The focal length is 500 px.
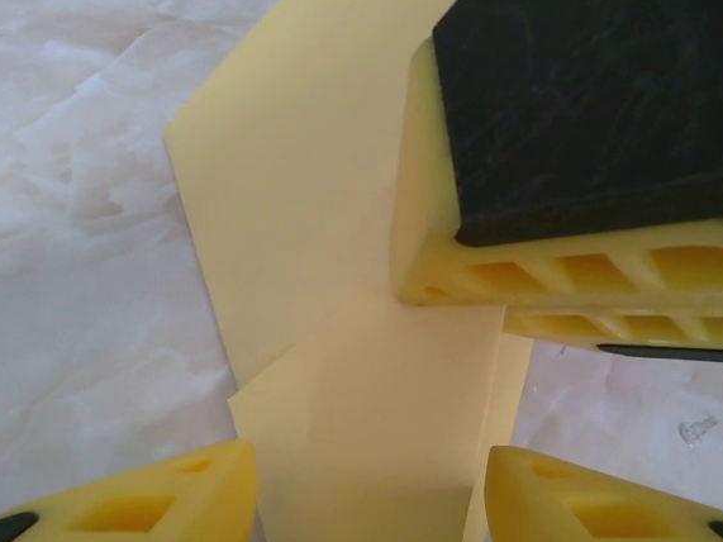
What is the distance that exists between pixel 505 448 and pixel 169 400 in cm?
8.4

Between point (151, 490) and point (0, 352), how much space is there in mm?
83

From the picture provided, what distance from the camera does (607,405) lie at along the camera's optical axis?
5.53 inches

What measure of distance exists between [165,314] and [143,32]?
125 mm

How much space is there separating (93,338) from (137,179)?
5.5cm

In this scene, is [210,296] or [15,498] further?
[210,296]

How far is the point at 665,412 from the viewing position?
0.465ft

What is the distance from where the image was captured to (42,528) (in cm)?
6.1

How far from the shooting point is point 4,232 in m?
0.14

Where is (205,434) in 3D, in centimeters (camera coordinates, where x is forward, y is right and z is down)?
(12.3, -3.9, 4.1)

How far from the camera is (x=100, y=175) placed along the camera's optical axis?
0.16 metres

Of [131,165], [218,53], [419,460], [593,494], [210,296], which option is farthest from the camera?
[218,53]

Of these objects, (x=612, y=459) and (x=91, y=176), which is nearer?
(x=612, y=459)

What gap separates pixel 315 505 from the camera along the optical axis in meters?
0.10

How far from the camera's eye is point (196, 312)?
13.9 cm

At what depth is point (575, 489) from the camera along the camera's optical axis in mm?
71

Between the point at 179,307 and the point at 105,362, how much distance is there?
0.076 feet

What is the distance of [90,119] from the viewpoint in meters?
0.17

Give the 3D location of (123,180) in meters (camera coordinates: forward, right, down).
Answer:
(0.159, -0.075, -0.029)

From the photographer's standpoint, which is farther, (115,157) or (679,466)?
(115,157)

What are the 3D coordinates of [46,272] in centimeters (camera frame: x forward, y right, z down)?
(13.9, -8.8, 0.1)

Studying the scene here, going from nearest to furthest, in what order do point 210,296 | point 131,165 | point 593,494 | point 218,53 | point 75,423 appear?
point 593,494 → point 75,423 → point 210,296 → point 131,165 → point 218,53
